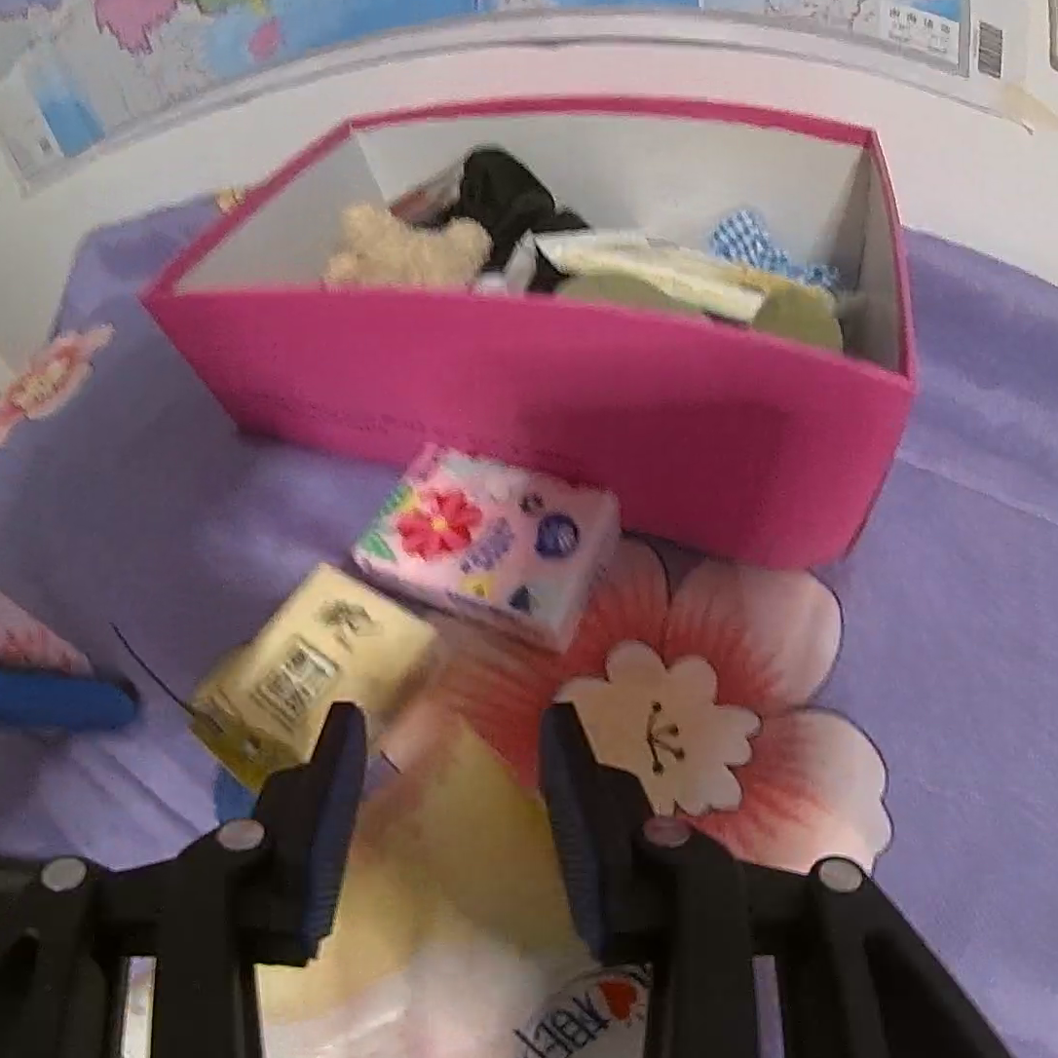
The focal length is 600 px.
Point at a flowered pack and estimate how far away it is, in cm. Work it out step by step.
Position in the image: (488, 546)
Endpoints: (462, 615), (510, 466)
Size in the image = √((510 − 462)² + (615 − 466)²) = 157 px
True size ≈ 5.3 cm
Depth = focal length × true size / size in the image = 600 × 5.3 / 157 = 20.3 cm
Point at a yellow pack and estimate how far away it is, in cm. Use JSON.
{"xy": [307, 672], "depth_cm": 17.7}
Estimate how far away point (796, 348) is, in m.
0.107
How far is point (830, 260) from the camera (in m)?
0.216
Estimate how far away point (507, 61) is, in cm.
23.7
